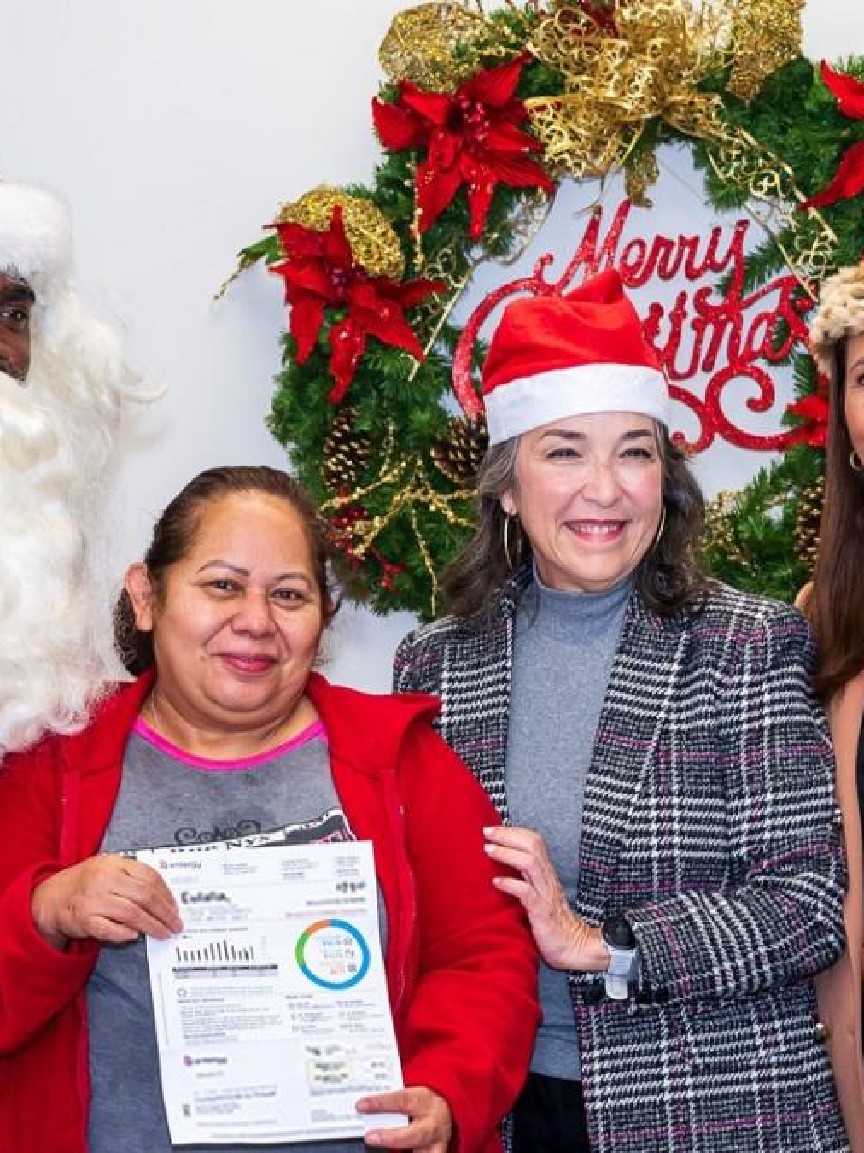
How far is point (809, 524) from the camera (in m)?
3.985
